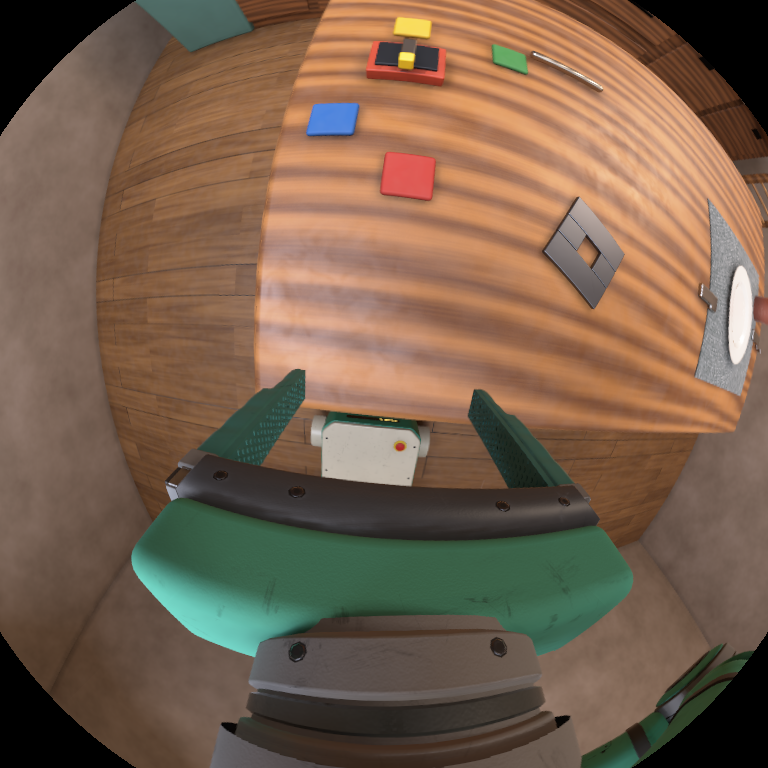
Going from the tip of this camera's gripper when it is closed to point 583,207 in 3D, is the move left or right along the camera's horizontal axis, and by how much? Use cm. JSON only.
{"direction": "right", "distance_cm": 26.5}

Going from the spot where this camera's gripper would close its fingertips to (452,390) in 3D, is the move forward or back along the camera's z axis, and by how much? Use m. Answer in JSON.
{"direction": "forward", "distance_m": 0.133}

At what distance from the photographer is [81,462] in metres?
0.884

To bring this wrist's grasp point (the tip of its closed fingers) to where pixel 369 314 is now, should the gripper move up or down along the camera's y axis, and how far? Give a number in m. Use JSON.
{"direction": "up", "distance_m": 0.088}

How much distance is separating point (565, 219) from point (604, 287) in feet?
0.364

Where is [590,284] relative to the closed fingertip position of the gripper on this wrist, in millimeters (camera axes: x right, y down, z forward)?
(276, -143, 76)

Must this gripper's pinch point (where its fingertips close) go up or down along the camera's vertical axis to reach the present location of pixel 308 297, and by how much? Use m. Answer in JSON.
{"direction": "up", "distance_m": 0.109}

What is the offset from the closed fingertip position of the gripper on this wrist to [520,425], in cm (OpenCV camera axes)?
(7.7, 1.7, -6.0)

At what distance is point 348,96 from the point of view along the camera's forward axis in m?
0.212

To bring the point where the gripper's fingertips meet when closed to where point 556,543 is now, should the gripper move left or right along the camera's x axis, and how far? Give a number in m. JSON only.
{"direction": "right", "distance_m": 0.041}

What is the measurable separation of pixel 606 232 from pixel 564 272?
111mm

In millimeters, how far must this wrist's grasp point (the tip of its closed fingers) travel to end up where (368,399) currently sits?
140

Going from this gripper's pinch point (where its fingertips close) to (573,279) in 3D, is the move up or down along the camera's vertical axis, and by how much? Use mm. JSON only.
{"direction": "up", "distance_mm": 144}

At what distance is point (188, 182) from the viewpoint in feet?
2.622

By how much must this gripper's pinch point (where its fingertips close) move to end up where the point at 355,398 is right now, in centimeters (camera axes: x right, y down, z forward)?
(-4.0, 1.1, 13.7)

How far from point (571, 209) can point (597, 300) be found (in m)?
0.130

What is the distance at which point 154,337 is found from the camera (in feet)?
3.410

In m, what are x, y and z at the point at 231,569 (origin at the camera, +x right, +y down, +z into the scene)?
(-0.031, 0.037, 0.041)

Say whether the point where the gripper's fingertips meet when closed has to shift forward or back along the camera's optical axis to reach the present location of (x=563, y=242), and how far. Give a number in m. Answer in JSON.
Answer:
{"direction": "forward", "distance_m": 0.060}

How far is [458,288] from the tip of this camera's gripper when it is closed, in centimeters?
17.2
